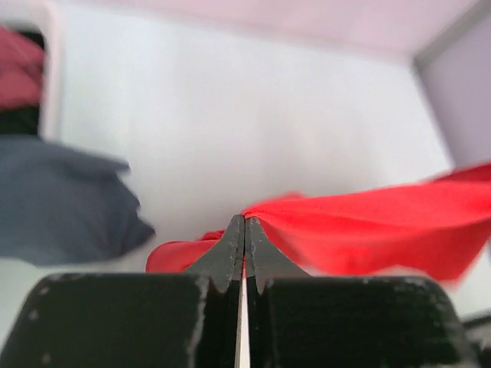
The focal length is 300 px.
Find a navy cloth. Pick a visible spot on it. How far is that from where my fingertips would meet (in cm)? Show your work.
Where the fingertips would meet: at (246, 219), depth ≈ 14.9 cm
Navy cloth: at (69, 210), depth ≈ 35.6 cm
Ahead = object depth - fingertip depth = 35.6 - 14.9 = 20.7 cm
Right of the fingertips ≈ -21.4 cm
Down from the fingertips ≈ 1.4 cm
Straight-line distance = √(ahead² + right² + down²) = √(20.7² + (-21.4)² + 1.4²) = 29.8 cm
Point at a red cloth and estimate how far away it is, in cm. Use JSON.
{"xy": [21, 57], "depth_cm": 37.0}
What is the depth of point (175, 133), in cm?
51.9
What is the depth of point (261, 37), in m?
0.678
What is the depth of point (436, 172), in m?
0.726
